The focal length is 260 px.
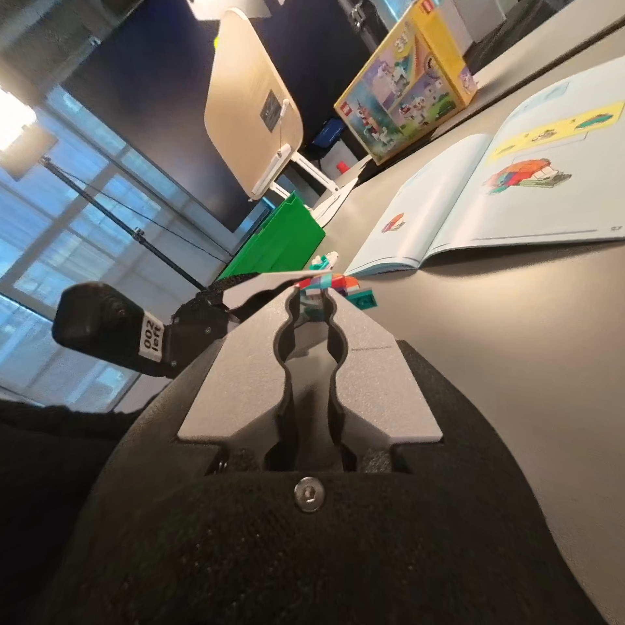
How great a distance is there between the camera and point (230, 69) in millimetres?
523

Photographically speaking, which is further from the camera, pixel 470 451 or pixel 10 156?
pixel 10 156

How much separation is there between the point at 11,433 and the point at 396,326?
0.35 meters

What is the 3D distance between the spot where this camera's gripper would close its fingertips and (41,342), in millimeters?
3459

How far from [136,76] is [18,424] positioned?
5.717ft

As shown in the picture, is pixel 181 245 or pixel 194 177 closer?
pixel 194 177

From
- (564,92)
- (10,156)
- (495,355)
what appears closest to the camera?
(495,355)

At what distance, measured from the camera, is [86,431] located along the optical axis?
0.29 m

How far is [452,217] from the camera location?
0.22 m

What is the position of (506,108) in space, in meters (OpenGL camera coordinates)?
(0.213, 0.223, -0.287)

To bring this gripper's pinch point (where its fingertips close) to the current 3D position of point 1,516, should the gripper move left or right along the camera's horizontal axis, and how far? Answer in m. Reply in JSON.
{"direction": "left", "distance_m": 0.208}

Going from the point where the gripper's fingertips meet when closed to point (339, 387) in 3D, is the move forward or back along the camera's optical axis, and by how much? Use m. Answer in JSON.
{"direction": "back", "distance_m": 0.077}

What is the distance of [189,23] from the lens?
4.384ft

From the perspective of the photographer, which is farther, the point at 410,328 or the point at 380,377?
the point at 410,328

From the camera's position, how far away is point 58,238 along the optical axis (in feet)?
7.99

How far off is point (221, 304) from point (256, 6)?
714 mm

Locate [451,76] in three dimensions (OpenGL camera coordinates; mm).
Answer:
(193, 328, -366)

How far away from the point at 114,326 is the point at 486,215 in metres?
0.27

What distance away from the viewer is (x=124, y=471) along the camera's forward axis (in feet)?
0.19

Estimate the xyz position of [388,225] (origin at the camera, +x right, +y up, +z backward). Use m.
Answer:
(0.091, 0.104, -0.315)

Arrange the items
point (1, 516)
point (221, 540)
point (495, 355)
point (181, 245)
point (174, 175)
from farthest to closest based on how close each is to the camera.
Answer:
point (181, 245)
point (174, 175)
point (1, 516)
point (495, 355)
point (221, 540)

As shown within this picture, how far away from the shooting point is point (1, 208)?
2263mm

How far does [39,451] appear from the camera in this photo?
23.0cm

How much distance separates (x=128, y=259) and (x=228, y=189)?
179.3cm

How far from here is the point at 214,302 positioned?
0.23m

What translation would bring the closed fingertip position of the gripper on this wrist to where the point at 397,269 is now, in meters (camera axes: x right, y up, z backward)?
(0.082, 0.027, -0.098)

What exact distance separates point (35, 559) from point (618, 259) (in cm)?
37.0
